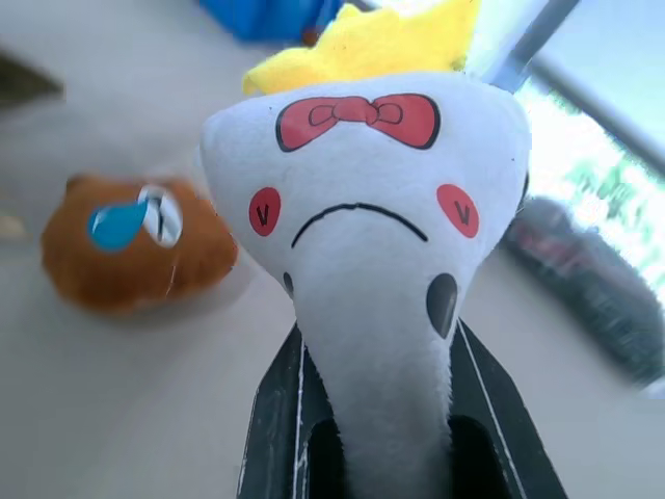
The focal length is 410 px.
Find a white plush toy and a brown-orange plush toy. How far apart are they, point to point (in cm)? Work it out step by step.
White plush toy: at (370, 191), depth ≈ 6.9 cm
Brown-orange plush toy: at (130, 244), depth ≈ 20.0 cm
Difference across the image ≈ 10.4 cm
Depth difference = 20.0 - 6.9 = 13.1 cm
Total distance = √(difference across the image² + depth difference²) = √(10.4² + 13.1²) = 16.7 cm
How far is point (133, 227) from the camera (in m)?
0.202
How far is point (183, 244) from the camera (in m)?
0.213
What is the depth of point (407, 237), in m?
0.062
